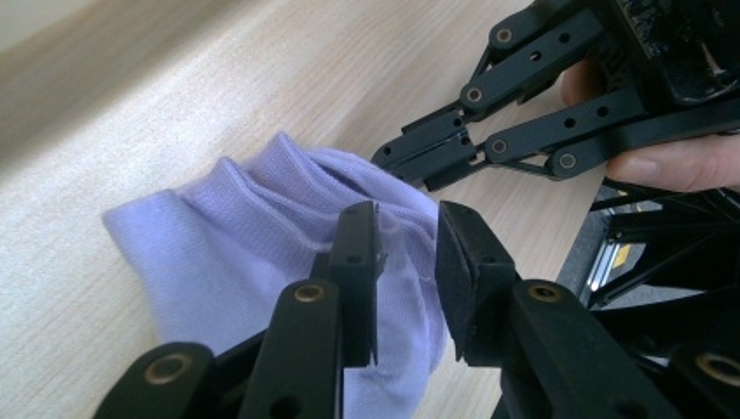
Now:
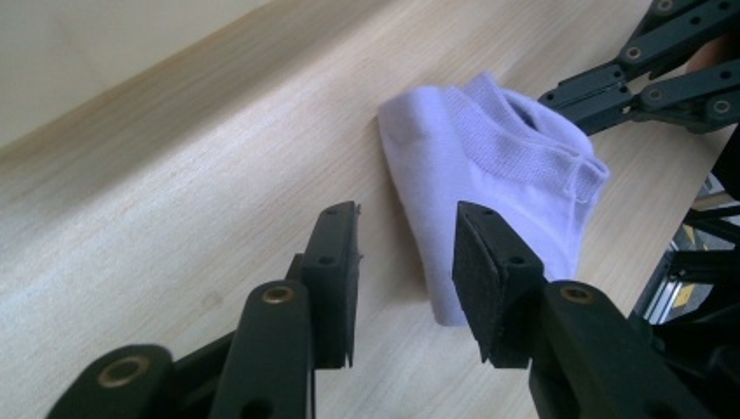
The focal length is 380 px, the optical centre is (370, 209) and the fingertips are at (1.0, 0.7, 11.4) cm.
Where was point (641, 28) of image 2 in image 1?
[483, 63]
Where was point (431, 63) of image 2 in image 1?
[252, 111]
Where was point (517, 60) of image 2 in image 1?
[363, 96]
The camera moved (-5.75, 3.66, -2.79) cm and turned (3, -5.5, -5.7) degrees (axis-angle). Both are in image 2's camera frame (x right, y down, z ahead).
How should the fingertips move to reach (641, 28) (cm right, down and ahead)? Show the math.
Match in image 1: (483, 63)
Lens distortion: small
Corrected for the turn = (483, 63) rotated by (-3, 5.5, 5.7) degrees = (535, 95)
Shift in x = 535 − 641 = -106 px
Pixels from centre = 535 − 370 = 165 px
Depth = (focal length × move right − pixels from centre × move ahead) ÷ shift = (380 × (-5.75) − 165 × (-2.79)) ÷ (-106) = (-2185 − (-460.35)) ÷ (-106) = -1724.65 ÷ (-106) = 16.3 cm
Right of the camera ≈ 11.8 cm
Down from the camera ≈ -7.8 cm
Offset = (right, down, depth) − fingertips = (11.8, -7.8, 16.3) − (1.0, 0.7, 11.4) = (10.8, -8.5, 4.9) cm
Between the fingers? no
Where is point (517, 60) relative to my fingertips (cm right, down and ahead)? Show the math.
Match in image 1: (363, 96)
Lens distortion: small
Corrected for the turn = (363, 96) rotated by (-3, 5.5, 5.7) degrees = (410, 119)
Shift in x = 410 − 517 = -107 px
Pixels from centre = 410 − 370 = 40 px
Depth = (focal length × move right − pixels from centre × move ahead) ÷ shift = (380 × (-5.75) − 40 × (-2.79)) ÷ (-107) = (-2185 − (-111.6)) ÷ (-107) = -2073.4 ÷ (-107) = 19.4 cm
Right of the camera = (x − centre x) × depth ÷ focal length = (517 − 370) × 19.4 ÷ 380 = 7.5 cm
Down from the camera = (y − centre y) × depth ÷ focal length = (60 − 209) × 19.4 ÷ 380 = -7.6 cm
Offset = (right, down, depth) − fingertips = (7.5, -7.6, 19.4) − (1.0, 0.7, 11.4) = (6.5, -8.3, 8.0) cm
Between the fingers? no
